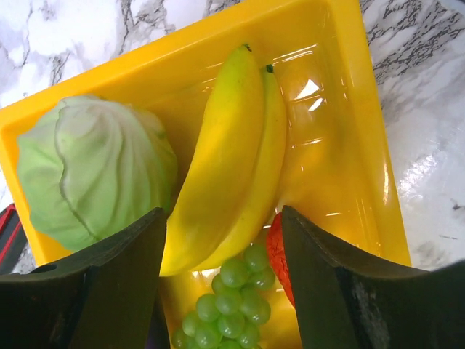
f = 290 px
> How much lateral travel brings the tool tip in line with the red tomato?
right by 32 millimetres
